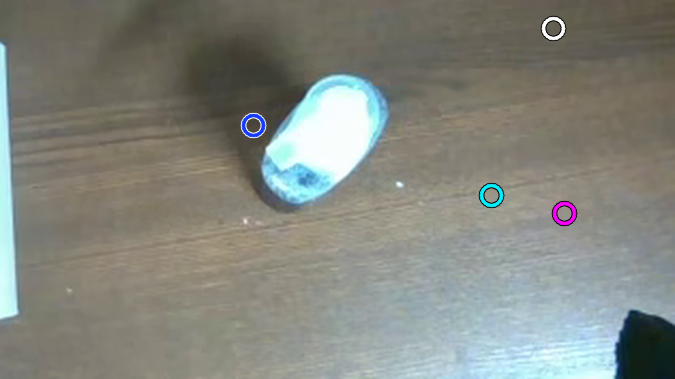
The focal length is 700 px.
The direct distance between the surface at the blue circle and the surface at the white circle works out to 22.9 cm.
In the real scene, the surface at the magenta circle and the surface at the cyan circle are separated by 5.0 cm, point to point.
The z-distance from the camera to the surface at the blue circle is 48.5 cm.
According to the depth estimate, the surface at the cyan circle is 50.2 cm from the camera.
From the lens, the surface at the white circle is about 52.2 cm away.
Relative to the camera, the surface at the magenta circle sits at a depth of 50.7 cm.
